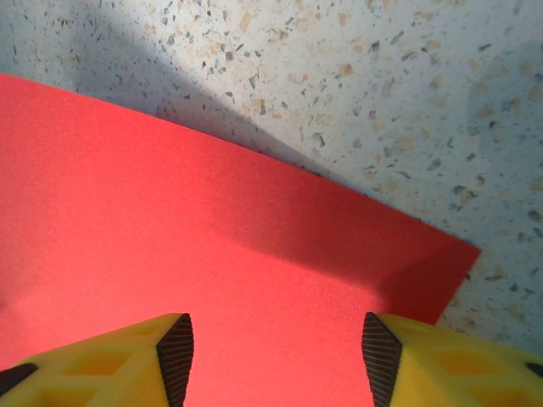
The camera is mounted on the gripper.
(1) Is the fingertip distance to the red sheet near (170, 233) shorter than 100 mm?
Solution: Yes
